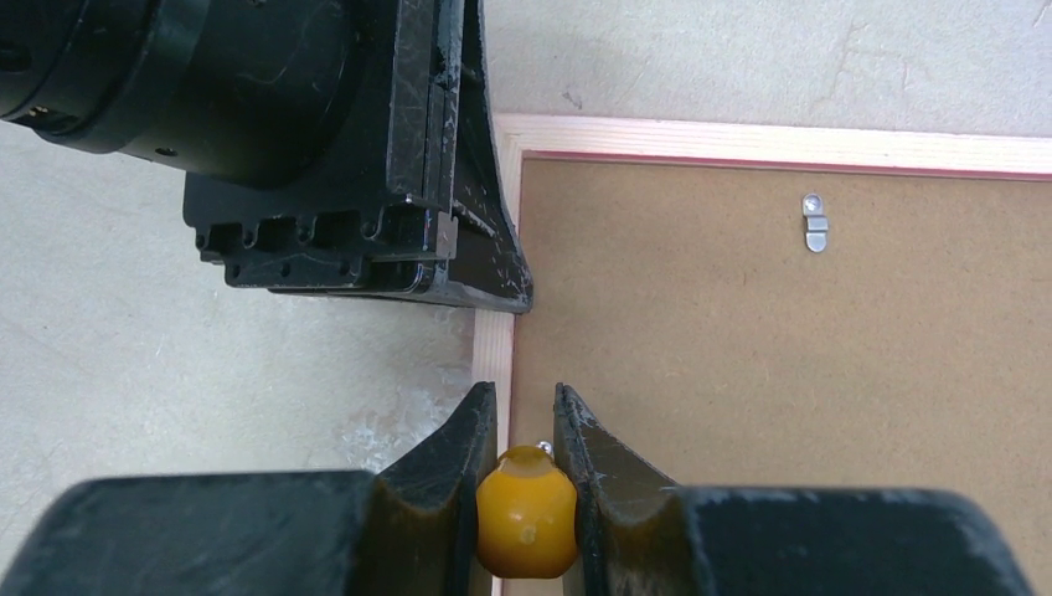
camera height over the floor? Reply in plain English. The camera is at 21.1 centimetres.
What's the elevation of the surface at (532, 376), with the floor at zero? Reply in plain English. Its height is 0.0 centimetres.
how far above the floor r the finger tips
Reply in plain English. The drop is 6.1 centimetres.
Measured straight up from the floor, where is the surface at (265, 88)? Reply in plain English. It's 11.8 centimetres up.
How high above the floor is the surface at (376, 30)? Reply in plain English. It's 10.8 centimetres up.
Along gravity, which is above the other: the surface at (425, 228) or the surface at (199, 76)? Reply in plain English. It's the surface at (199, 76).
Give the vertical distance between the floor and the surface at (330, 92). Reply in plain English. Its height is 10.8 centimetres.
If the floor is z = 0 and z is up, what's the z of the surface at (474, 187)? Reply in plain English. It's 5.1 centimetres up.
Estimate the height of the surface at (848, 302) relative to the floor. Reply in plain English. It's 0.0 centimetres up.
